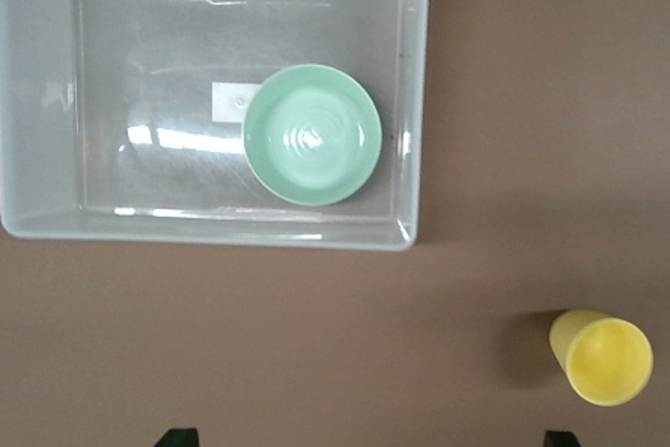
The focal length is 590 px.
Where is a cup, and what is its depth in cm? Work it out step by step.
Position in the image: (606, 358)
Endpoints: (580, 309), (630, 399)
Size in pixels = sqrt((630 - 580)**2 + (399 - 309)**2) = 103 px
Real size ~ 9.1 cm
Depth = focal length * real size / size in pixels = 590 * 9.1 / 103 = 52.1 cm
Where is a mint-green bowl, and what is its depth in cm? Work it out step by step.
Position in the image: (310, 127)
Endpoints: (312, 65), (312, 205)
Size in pixels = 205 - 65 = 140 px
Real size ~ 12.6 cm
Depth = focal length * real size / size in pixels = 590 * 12.6 / 140 = 53.1 cm
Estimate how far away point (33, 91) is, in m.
0.468
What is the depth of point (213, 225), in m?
0.530
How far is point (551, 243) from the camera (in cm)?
57.0
